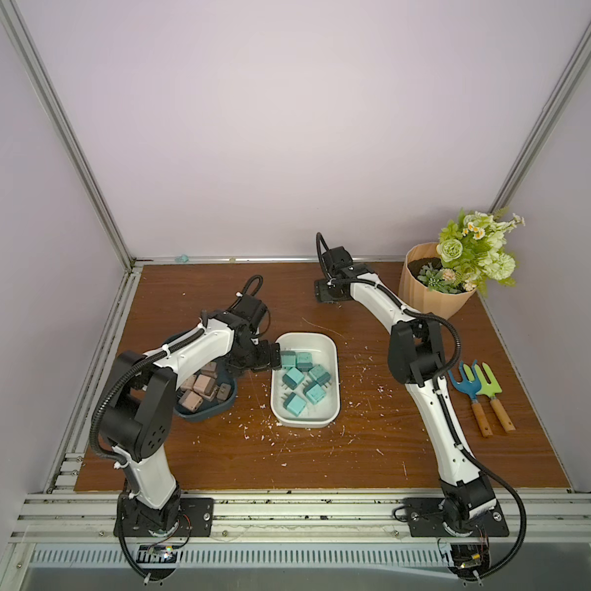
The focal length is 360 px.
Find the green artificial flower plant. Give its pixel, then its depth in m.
(472, 255), 0.863 m
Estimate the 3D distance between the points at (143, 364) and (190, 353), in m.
0.072
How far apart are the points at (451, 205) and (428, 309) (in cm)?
35.5
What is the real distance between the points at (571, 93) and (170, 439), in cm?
123.2
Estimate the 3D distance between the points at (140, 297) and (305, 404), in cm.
63.0
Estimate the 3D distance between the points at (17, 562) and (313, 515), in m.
0.596
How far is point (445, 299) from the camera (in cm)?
92.5
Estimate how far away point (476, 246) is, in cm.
85.8
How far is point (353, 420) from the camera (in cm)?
88.2
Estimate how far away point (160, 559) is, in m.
0.731
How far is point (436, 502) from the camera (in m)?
0.759
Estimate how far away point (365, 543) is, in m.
0.725
